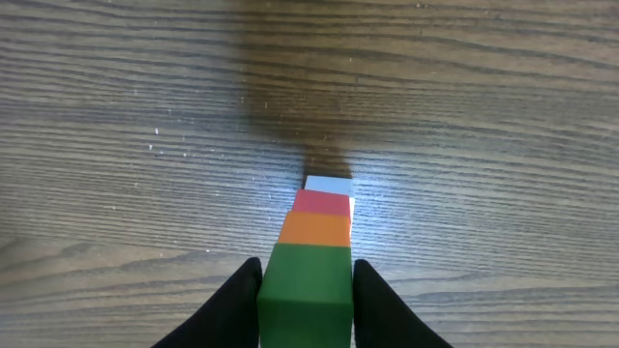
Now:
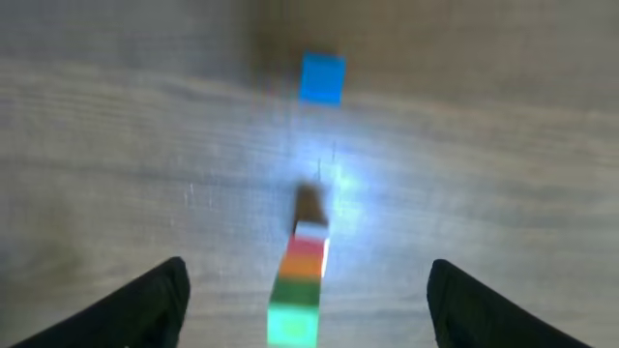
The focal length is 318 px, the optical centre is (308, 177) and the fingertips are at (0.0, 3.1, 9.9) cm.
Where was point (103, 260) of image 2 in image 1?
[53, 237]
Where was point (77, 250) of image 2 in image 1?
[18, 226]
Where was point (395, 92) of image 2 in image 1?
out of view
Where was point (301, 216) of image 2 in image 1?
[310, 170]
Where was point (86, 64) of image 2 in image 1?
out of view
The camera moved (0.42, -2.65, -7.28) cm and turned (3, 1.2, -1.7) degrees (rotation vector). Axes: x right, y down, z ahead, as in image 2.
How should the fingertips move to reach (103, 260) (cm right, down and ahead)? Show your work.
Match in image 1: (53, 237)
Lens distortion: small
Without the rotation = (53, 237) rotated by (-3, -1.2, 1.7) degrees = (37, 248)
Disparity in x = 37 - 103 = -66 px
Pixels from centre = 37 - 308 = -271 px
Depth = (focal length * move right - pixels from centre * move ahead) / disparity = (318 * 0.42 - (-271) * (-7.28)) / (-66) = (133.56 - 1972.88) / (-66) = -1839.32 / (-66) = 27.9 cm
Right of the camera ≈ -18.1 cm
Down from the camera ≈ 7.4 cm
From the fingertips = (right, down, depth) - fingertips = (-18.1, 7.4, 27.9) - (0.0, 3.1, 9.9) = (-18.1, 4.3, 18.0) cm
Would the fingertips close on that exact spot? no
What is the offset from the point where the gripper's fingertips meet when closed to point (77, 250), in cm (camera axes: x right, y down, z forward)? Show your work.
Match in image 1: (18, 226)
Lens distortion: small
Without the rotation = (18, 226) rotated by (-3, -1.2, 1.7) degrees = (1, 235)
Disparity in x = 1 - 77 = -76 px
Pixels from centre = 1 - 308 = -307 px
Depth = (focal length * move right - pixels from centre * move ahead) / disparity = (318 * 0.42 - (-307) * (-7.28)) / (-76) = (133.56 - 2234.96) / (-76) = -2101.4 / (-76) = 27.7 cm
Right of the camera ≈ -20.3 cm
Down from the camera ≈ 6.5 cm
From the fingertips = (right, down, depth) - fingertips = (-20.3, 6.5, 27.7) - (0.0, 3.1, 9.9) = (-20.3, 3.4, 17.8) cm
Would the fingertips close on that exact spot? no
